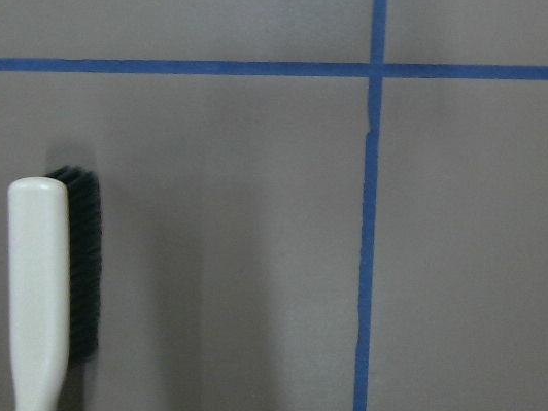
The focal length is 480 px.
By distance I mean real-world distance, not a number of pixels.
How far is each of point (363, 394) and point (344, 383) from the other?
0.016m

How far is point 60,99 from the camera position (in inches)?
14.24

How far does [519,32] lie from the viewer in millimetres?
325

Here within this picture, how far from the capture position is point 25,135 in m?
0.367

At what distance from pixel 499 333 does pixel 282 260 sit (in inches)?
6.59

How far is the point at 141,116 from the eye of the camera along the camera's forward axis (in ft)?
1.172

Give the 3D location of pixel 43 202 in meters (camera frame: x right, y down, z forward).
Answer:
(-0.150, -0.002, 0.314)

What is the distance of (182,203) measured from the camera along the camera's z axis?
1.184 feet

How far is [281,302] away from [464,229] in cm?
14.4

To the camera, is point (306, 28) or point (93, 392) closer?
point (306, 28)

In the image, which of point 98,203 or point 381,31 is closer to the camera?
point 381,31

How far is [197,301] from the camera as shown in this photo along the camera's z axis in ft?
1.206

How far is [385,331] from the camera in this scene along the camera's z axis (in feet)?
1.168

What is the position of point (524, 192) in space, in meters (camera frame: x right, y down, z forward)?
(0.180, -0.010, 0.336)

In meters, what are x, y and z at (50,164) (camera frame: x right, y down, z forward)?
(-0.170, -0.032, 0.367)

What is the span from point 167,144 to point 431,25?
210 mm

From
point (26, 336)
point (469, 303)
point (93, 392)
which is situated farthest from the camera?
point (93, 392)

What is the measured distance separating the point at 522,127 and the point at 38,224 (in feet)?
1.106

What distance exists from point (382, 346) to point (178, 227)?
17.7 centimetres

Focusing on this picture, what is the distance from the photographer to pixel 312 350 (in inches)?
14.28

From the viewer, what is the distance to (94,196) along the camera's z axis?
0.365 m

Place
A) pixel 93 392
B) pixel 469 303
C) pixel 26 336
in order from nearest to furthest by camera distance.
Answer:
pixel 26 336 < pixel 469 303 < pixel 93 392
